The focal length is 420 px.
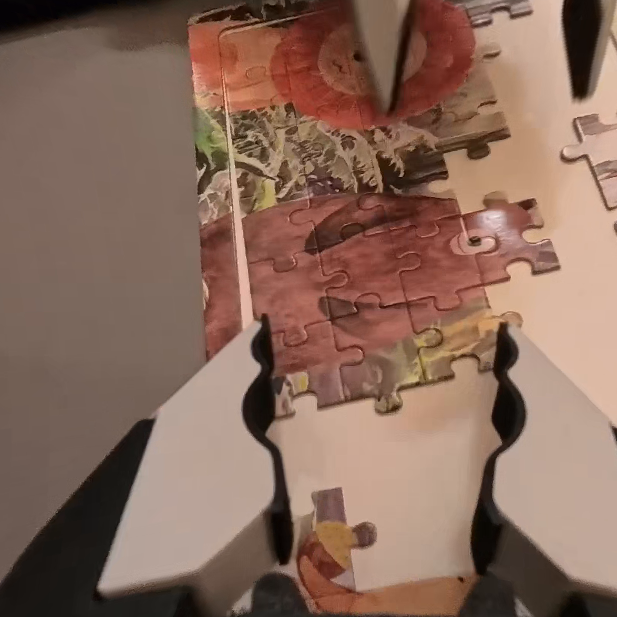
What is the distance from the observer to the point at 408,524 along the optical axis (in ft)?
0.44

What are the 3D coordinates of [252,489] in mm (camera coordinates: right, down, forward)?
(-9, 32, 74)

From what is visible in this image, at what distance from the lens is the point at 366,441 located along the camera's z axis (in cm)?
15.1

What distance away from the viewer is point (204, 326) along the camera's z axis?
187 millimetres

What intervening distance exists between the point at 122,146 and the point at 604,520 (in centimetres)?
25.1

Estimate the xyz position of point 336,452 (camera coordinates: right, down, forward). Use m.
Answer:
(0.011, 0.054, 0.152)

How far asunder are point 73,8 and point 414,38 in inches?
7.59

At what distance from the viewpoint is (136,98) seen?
0.820ft

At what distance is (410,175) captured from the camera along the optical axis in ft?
0.63

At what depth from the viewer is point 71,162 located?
9.55 inches

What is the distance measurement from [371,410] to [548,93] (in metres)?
0.17

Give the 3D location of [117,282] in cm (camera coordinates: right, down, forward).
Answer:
(-8.0, -0.9, 20.7)

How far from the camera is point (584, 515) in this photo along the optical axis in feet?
0.19

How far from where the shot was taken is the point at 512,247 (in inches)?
6.50

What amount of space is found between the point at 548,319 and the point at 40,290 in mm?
219

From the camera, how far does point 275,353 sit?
0.571 ft

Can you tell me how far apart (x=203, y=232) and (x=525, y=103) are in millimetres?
158
